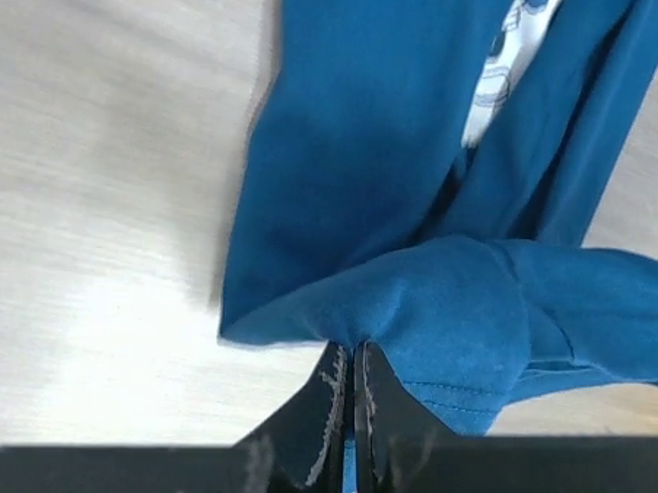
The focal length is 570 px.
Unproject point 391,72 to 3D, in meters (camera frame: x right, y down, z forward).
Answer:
(0.026, -0.071, 0.238)

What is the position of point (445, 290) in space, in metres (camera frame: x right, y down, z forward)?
(0.034, 0.013, 0.167)

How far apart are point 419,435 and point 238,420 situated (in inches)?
8.57

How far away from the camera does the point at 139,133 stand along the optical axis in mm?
225

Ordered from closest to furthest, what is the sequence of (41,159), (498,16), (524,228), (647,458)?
1. (647,458)
2. (41,159)
3. (498,16)
4. (524,228)

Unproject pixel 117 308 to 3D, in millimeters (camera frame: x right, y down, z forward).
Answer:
(-88, 26, 243)

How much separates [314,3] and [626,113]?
0.172 meters

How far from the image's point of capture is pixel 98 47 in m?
0.211

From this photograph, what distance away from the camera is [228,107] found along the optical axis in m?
0.233

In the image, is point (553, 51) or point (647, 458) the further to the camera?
point (553, 51)

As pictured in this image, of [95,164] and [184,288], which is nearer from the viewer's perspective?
[95,164]

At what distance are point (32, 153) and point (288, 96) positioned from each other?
0.314 feet

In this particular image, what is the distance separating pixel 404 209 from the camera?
251 millimetres

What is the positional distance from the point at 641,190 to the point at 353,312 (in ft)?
0.819

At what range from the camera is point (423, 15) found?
23.7 cm

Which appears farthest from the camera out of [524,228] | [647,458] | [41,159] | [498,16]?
[524,228]

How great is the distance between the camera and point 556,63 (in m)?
0.266

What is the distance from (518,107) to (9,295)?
0.232m

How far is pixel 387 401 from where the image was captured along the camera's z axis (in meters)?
0.097

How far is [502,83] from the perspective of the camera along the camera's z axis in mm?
267

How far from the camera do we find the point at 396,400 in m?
0.098

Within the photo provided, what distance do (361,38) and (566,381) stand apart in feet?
0.506

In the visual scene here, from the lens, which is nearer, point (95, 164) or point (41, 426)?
point (95, 164)
